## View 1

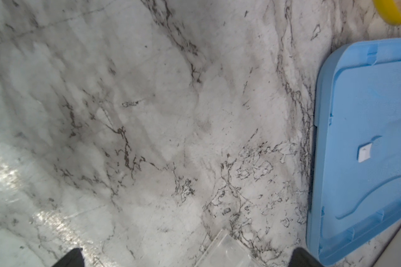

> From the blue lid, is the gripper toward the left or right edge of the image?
left
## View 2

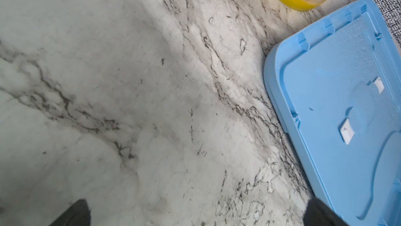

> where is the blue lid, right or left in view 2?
right
